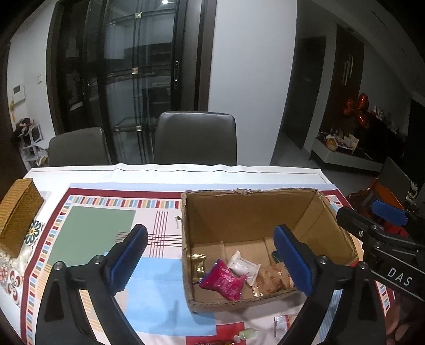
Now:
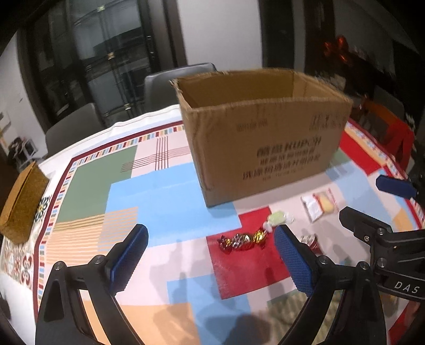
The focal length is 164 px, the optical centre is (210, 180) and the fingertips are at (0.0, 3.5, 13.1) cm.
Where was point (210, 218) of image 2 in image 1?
[191, 322]
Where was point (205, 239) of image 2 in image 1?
[185, 339]
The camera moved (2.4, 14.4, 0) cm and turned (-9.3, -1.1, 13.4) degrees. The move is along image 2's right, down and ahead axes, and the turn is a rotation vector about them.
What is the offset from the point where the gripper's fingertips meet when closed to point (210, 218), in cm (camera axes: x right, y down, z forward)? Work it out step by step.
In image 1: (191, 322)
Lens distortion: too large to triangulate
Depth by eye ≈ 22.2 cm
Right of the camera = (x − centre x) × depth / focal length = (210 − 210) × 22.2 / 164 = 0.0 cm
Down from the camera = (y − centre y) × depth / focal length = (218 − 180) × 22.2 / 164 = 5.1 cm
Offset = (right, down, depth) − fingertips = (0.0, 5.1, 22.2) − (0.0, 3.5, 13.1) = (0.0, 1.6, 9.1) cm
Would the fingertips close on that exact spot? no
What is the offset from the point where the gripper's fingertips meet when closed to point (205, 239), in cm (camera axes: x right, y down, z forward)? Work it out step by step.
In image 1: (185, 339)
Lens distortion: too large to triangulate
Depth by eye ≈ 20.1 cm
Right of the camera ≈ -0.6 cm
Down from the camera ≈ 7.6 cm
Offset = (right, down, depth) − fingertips = (-0.6, 7.6, 20.1) − (0.0, 3.5, 13.1) = (-0.6, 4.1, 7.0) cm
Would the fingertips close on that exact spot? no
